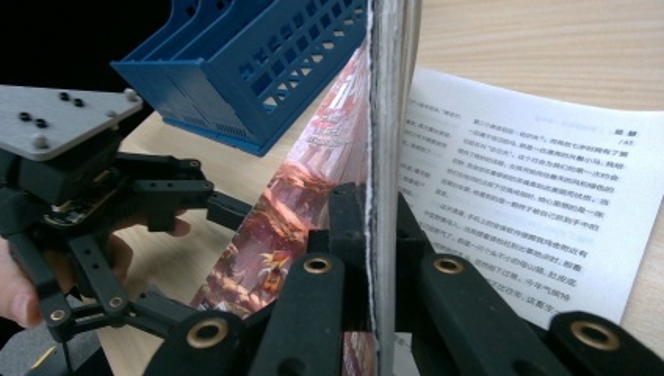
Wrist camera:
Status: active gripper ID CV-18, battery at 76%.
### What is the distance between the camera and the spot at (50, 179)?
16.4 cm

### Compute the depth of the printed sheet near (517, 212) in camera coordinates.
17.3 cm

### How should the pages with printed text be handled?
Grip them gently and move them slowly so the paper doesn't crease or tear.

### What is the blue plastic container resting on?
The light wooden table

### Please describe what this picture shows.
Black gripper jaws are around the edge of a book or booklet above a light wooden table, with printed pages, a blue plastic container, and a second black gripper beside a person's hand.

### Please report the distance between the lens and the spot at (478, 207).
18.4 cm

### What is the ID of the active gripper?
The active gripper's ID is CV-18.

### what depth is the spot at (57, 121) at
16.8 cm

